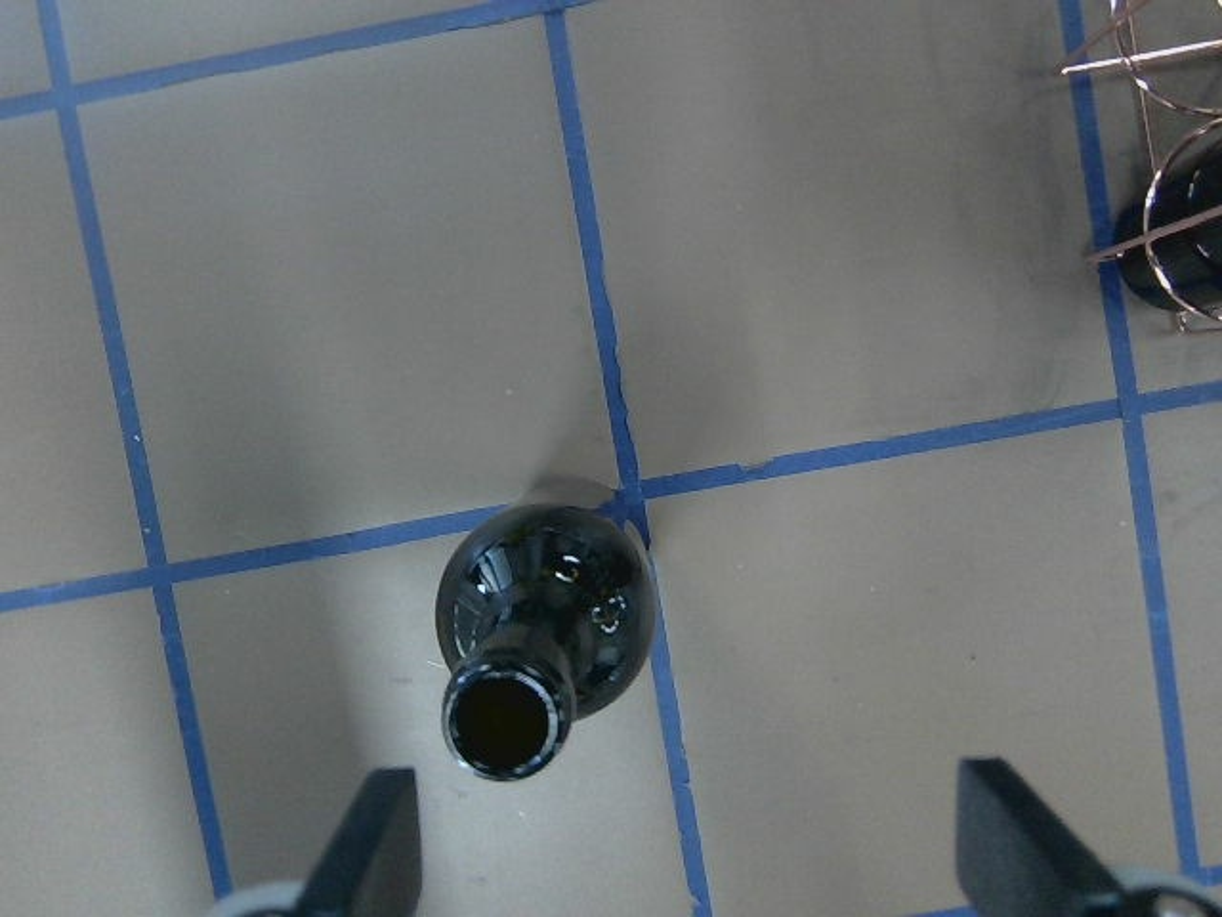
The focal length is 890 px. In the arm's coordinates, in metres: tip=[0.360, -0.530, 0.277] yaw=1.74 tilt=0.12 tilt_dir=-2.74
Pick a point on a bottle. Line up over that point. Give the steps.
Bottle: pixel (545, 593)
Going straight down, the gripper lands at: (657, 576)
Gap right in the picture ≈ -0.035 m
Gap up in the picture ≈ 0.019 m
Picture right, in the arm's axes = (cos(yaw), sin(yaw)) = (cos(1.74), sin(1.74)) = (-0.168, 0.986)
Picture up, in the arm's axes = (-sin(yaw), cos(yaw)) = (-0.986, -0.168)
Move = gap right · picture right + gap up · picture up = -0.035 · (-0.168, 0.986) + 0.019 · (-0.986, -0.168) = (-0.013, -0.038) m
Goal = tip + move = (0.360, -0.530) + (-0.013, -0.038) = (0.347, -0.568) m
Length of the move = √((-0.013)² + (-0.038)²) = 0.040 m
Already lined up (within 0.02 m)? 0.040 ≥ 0.02, so no
